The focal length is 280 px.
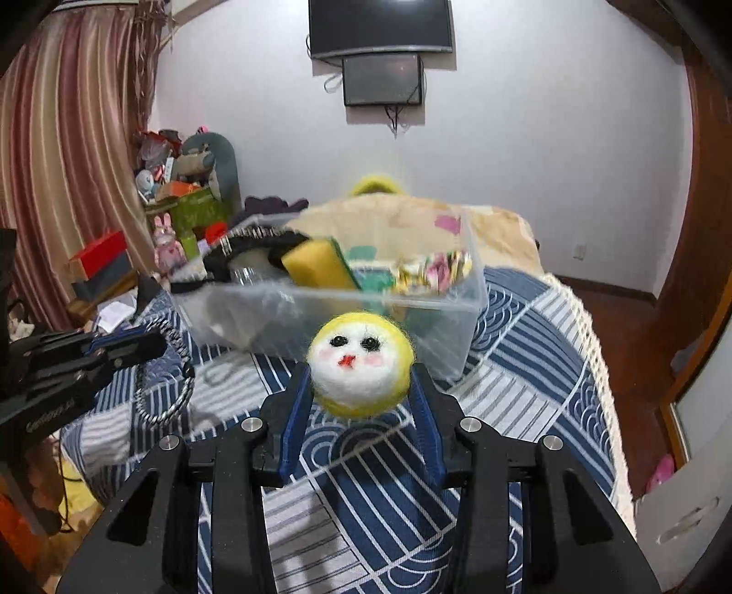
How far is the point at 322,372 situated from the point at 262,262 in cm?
10.6

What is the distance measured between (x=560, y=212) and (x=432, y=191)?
0.653 meters

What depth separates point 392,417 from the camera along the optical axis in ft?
0.480

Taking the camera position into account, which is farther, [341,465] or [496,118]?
[496,118]

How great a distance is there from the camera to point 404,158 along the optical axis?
3.728ft

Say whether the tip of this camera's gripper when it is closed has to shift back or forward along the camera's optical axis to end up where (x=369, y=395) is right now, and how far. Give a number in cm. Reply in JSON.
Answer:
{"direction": "back", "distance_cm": 2.6}

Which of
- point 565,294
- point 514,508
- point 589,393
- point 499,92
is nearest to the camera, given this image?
point 514,508

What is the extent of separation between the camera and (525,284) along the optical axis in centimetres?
20.9

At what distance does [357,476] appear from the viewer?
0.119 metres

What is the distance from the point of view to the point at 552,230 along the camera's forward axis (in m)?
1.123

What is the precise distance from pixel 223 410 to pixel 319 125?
1.325 metres

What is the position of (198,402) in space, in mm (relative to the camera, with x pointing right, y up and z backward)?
(-110, -68, -164)

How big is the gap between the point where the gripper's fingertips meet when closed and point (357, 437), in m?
0.035

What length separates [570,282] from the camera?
1.225 meters

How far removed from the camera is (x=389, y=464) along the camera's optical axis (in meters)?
0.124

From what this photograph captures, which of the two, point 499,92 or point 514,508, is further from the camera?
point 499,92

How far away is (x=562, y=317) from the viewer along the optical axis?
17.8cm

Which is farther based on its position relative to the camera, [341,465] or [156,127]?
[156,127]

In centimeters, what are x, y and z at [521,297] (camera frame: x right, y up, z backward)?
(12.4, 0.5, -19.0)

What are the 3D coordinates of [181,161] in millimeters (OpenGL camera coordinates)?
(-953, 768, -1168)

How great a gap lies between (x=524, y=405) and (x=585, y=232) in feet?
4.835

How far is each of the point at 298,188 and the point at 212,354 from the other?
4.309 feet

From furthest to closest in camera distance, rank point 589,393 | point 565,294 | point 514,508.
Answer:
point 565,294, point 589,393, point 514,508

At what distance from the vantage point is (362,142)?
1.137 m

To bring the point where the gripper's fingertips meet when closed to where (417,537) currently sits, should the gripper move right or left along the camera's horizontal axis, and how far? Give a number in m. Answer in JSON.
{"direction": "right", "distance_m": 0.025}

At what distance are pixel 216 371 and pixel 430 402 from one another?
6.46 inches

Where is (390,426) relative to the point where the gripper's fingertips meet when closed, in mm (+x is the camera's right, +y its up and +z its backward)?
(16, -29, -13)
